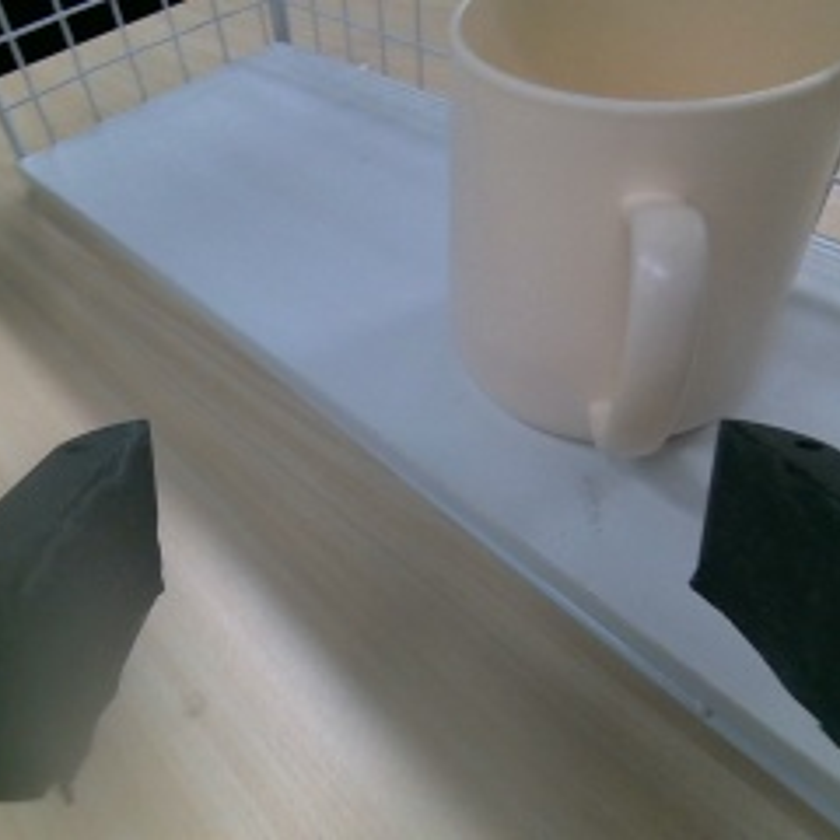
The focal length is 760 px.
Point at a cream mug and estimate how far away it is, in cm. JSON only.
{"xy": [649, 113], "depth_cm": 13.5}
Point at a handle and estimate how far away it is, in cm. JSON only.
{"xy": [635, 418], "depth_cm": 15.1}
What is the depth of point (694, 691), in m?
0.15
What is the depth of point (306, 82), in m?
0.37
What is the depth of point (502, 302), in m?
0.18
